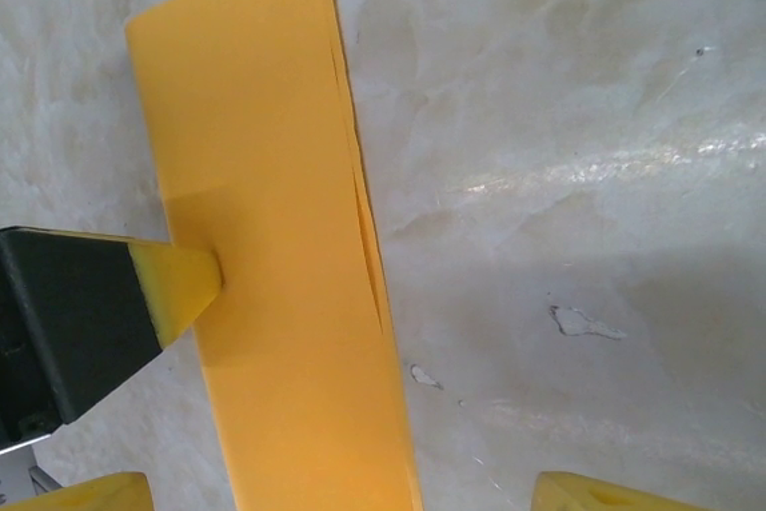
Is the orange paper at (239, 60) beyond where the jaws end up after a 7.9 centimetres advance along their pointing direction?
yep
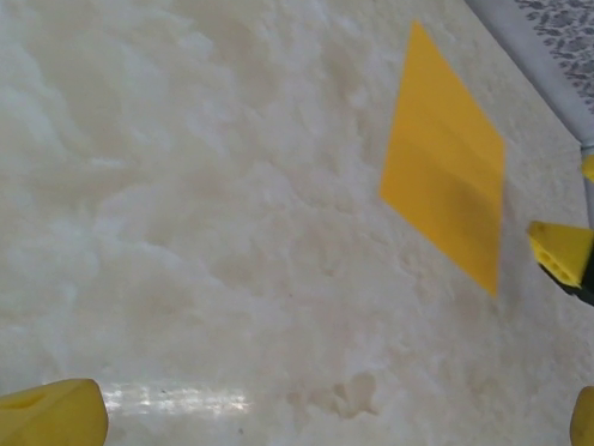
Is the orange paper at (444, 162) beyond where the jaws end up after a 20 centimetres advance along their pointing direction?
yep
